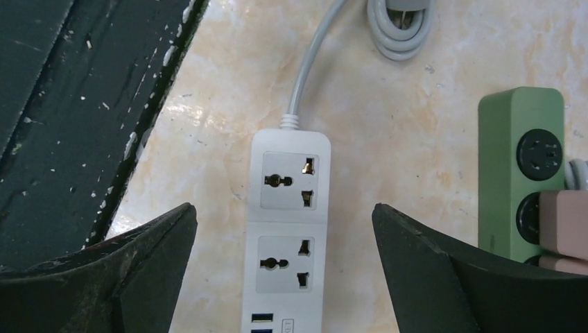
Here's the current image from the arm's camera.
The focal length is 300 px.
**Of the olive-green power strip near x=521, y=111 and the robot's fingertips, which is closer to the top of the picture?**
the olive-green power strip near x=521, y=111

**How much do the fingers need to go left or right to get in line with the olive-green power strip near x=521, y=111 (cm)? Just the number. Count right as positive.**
16.3

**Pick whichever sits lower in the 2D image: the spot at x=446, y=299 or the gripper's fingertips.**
the spot at x=446, y=299

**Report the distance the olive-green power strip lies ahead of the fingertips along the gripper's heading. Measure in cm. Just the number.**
8.3

